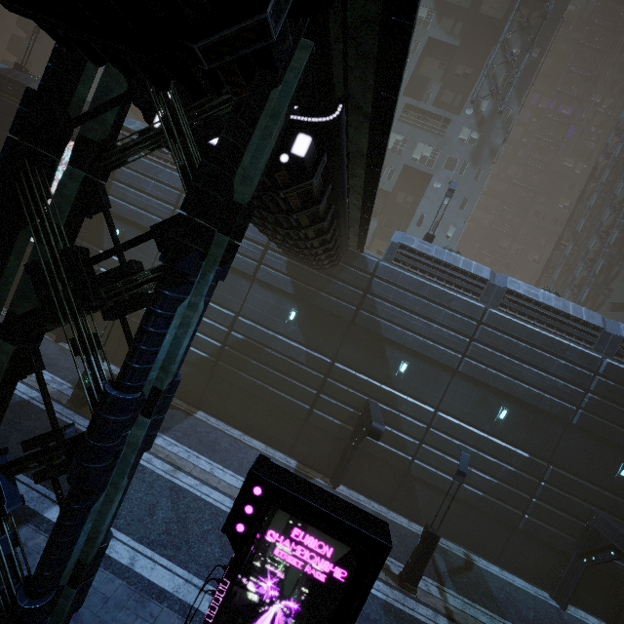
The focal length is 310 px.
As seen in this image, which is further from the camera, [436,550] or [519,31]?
[519,31]

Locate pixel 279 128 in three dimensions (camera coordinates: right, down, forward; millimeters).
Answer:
(-476, -2676, 4543)

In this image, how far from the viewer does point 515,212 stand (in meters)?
51.2

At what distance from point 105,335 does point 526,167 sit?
64067mm

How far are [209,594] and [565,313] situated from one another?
757 inches

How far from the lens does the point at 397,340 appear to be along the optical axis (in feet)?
54.4

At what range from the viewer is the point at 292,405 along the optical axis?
1728 centimetres

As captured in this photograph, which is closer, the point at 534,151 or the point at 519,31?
the point at 519,31

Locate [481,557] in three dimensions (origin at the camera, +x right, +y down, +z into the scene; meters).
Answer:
(8.82, 12.78, 16.27)

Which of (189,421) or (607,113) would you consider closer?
(189,421)

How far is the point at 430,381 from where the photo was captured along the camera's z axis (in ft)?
54.4

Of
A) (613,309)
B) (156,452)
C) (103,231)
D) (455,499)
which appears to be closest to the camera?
(156,452)

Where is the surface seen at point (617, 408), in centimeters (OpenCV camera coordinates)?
(1500, 471, 1531)

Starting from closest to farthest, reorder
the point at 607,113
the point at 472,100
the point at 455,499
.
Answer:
the point at 455,499, the point at 472,100, the point at 607,113

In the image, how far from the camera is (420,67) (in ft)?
104

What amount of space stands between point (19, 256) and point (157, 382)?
2661 mm

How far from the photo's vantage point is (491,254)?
51844 mm

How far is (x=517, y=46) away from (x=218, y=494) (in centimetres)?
4280

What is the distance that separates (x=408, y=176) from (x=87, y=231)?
28.8 meters

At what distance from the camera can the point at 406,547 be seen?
47.2ft

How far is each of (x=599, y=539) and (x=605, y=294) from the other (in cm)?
2419

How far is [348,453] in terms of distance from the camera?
16312 millimetres

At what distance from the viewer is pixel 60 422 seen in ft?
40.8
